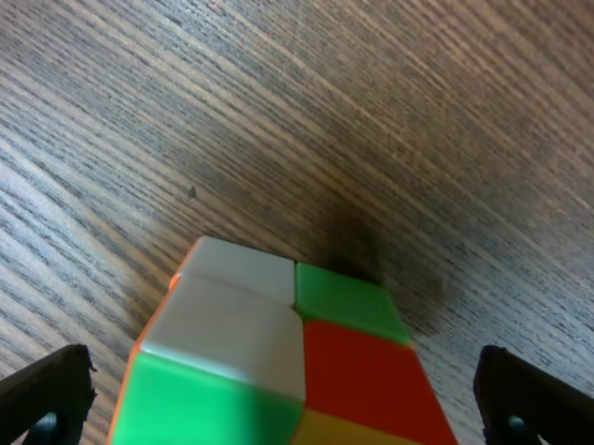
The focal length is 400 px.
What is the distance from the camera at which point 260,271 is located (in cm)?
9.2

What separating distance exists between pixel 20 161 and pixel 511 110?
0.374 ft

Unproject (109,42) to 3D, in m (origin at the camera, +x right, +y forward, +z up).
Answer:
(-0.041, 0.086, 0.039)

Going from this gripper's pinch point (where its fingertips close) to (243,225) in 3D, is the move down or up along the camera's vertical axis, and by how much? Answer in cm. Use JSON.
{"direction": "up", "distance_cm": 3.3}

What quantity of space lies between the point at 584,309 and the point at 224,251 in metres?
0.094

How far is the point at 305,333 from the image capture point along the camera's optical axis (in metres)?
0.076

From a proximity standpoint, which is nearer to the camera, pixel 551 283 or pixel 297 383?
pixel 297 383

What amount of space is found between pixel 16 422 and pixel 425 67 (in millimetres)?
105

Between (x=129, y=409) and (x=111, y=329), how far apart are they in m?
0.052

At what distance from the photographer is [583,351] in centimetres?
10.9

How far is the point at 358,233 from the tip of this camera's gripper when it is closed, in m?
0.037

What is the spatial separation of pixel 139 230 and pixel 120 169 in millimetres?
16

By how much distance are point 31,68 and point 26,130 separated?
0.046 feet

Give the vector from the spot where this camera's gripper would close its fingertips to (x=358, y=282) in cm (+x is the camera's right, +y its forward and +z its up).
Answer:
(1.9, 0.6, 1.9)

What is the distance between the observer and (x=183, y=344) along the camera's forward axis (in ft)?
0.209

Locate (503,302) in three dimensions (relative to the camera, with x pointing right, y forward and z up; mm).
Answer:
(53, 105, -21)

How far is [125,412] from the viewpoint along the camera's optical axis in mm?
61

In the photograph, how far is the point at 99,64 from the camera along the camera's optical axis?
88 millimetres

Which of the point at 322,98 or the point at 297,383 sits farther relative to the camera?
the point at 322,98

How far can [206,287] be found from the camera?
0.080 m

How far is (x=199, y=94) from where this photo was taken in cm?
9.0

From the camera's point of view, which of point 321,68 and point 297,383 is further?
point 321,68

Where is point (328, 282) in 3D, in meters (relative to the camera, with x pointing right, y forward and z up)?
(0.007, 0.096, -0.014)

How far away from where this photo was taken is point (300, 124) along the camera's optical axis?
9.1 cm

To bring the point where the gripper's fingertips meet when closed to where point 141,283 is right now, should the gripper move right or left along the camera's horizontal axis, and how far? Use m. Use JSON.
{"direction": "left", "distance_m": 0.037}
